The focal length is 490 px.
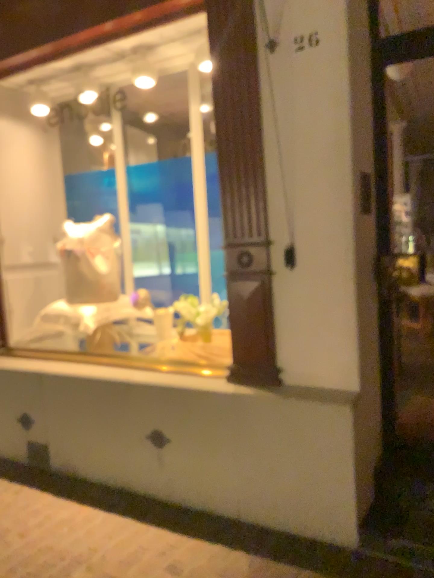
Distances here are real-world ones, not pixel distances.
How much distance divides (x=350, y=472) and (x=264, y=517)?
0.53 meters

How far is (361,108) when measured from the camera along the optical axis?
97.6 inches

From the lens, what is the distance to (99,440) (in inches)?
118

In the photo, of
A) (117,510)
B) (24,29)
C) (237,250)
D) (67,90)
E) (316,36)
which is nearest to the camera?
(316,36)

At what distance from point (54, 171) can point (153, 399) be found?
2.50 metres

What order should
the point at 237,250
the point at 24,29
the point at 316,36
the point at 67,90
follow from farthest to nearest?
1. the point at 67,90
2. the point at 24,29
3. the point at 237,250
4. the point at 316,36

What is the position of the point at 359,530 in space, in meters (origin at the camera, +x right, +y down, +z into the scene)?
(0.67, 1.16, 2.31)

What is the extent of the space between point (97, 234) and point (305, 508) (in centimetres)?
236

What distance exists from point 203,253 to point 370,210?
55.8 inches

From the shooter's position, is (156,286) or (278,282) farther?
(156,286)

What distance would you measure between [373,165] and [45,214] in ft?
9.30

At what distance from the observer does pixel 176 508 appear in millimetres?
2734

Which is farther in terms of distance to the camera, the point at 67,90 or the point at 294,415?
the point at 67,90

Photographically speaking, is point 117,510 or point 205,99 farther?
point 205,99

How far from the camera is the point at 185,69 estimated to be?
3.29 meters

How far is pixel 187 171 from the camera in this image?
3.66 m

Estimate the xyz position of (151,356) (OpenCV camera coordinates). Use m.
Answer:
(-0.42, 0.48, 3.20)

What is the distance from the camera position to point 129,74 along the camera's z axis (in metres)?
3.48

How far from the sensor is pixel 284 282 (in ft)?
8.05

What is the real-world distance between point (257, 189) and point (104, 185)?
2012 mm

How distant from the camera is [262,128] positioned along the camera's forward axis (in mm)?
2410

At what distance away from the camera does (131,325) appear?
3.71 metres

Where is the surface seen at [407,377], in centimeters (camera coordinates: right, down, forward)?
(156, 77, 402)
